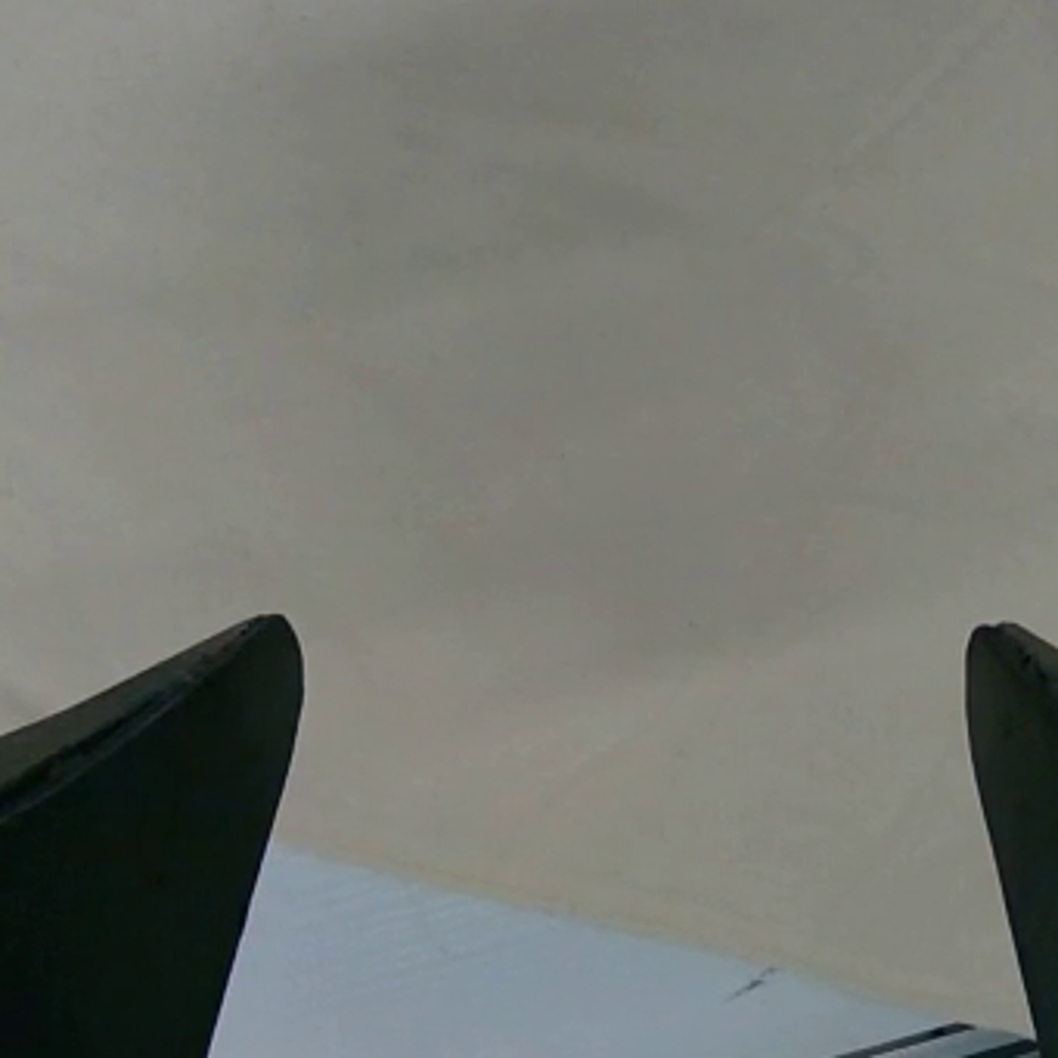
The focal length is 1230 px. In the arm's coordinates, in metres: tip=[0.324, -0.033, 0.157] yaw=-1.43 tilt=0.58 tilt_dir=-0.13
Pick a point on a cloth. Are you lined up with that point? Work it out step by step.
Cloth: pixel (470, 215)
Spot straight below the gripper: (562, 382)
Offset right in the image ≈ -0.019 m
Offset up in the image ≈ 0.038 m
Image right, in the arm's axes = (cos(yaw), sin(yaw)) = (cos(-1.43), sin(-1.43)) = (0.140, -0.990)
Image up, in the arm's axes = (-sin(yaw), cos(yaw)) = (0.990, 0.140)
Move = offset right × image right + offset up × image up = -0.019 × (0.140, -0.990) + 0.038 × (0.990, 0.140) = (0.035, 0.024) m
Goal = tip + move = (0.324, -0.033) + (0.035, 0.024) = (0.359, -0.009) m
Distance to move = √(0.035² + 0.024²) = 0.042 m
Lined up (within 0.02 m)? 0.042 ≥ 0.02, so no
